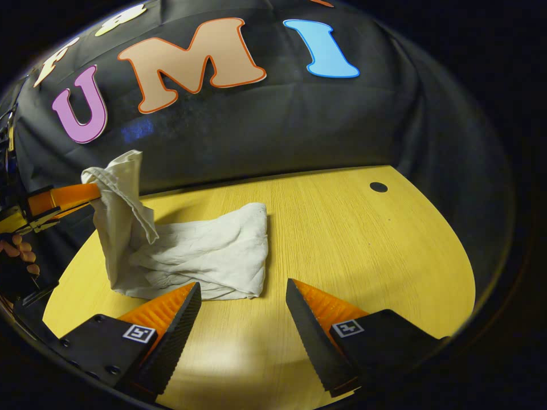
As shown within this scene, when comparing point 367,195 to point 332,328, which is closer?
point 332,328

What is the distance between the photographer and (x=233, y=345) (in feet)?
0.595

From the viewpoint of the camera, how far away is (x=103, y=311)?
193 millimetres

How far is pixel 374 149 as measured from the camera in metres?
0.516

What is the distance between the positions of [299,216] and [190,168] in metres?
0.372

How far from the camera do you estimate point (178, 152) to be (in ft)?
1.577

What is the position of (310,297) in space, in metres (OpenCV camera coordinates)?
(0.030, 0.074, 0.115)

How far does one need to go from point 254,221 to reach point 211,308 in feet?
0.639

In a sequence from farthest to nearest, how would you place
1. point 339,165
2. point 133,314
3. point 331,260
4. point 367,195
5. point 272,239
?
point 339,165 > point 367,195 > point 272,239 > point 331,260 > point 133,314

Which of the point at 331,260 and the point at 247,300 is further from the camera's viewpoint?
the point at 331,260

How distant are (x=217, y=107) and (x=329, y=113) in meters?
0.305

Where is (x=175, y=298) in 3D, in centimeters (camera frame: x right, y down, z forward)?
(-6.7, 7.8, 10.3)

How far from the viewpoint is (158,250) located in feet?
0.986

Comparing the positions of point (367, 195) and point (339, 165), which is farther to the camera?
point (339, 165)

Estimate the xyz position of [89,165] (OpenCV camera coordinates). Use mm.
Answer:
(-686, -186, 412)

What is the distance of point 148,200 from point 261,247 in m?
0.550

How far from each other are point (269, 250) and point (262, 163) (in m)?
0.306

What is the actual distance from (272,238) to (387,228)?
0.853ft

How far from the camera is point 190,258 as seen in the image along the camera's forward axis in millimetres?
285

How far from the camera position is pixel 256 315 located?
22.8 cm

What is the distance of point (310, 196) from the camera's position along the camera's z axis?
48.5 centimetres

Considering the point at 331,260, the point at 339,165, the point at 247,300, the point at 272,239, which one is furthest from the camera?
the point at 339,165

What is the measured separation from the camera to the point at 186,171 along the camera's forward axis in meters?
0.529
